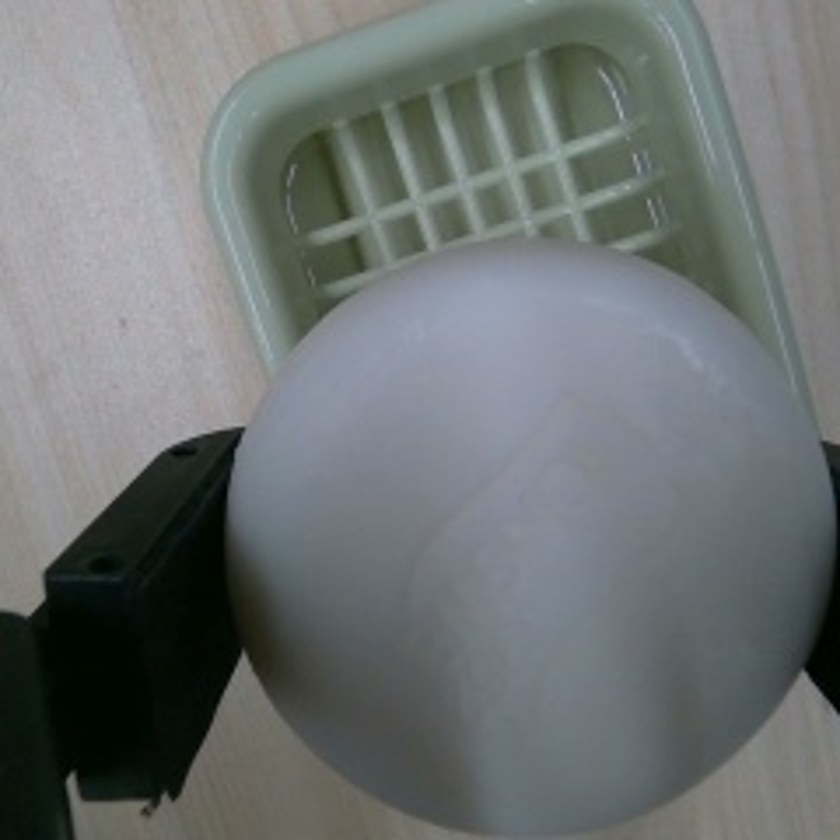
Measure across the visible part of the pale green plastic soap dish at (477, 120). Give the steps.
True size ~ 8.9 cm
Edges: (208, 201), (754, 201)
Size in pixels = 754 - 208 = 546 px
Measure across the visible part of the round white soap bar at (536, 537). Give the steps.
True size ~ 5.8 cm
Edges: (229, 537), (831, 537)
Size in pixels = 831 - 229 = 602 px
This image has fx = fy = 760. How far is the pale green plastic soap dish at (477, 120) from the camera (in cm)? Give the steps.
Distance from the camera = focal length * true size / size in pixels = 760 * 8.9 / 546 = 12.4 cm
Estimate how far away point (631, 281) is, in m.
0.068
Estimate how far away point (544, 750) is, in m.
0.070
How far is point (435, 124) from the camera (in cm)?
13.6
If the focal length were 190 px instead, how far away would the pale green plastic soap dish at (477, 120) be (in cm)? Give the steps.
Distance from the camera = focal length * true size / size in pixels = 190 * 8.9 / 546 = 3.1 cm
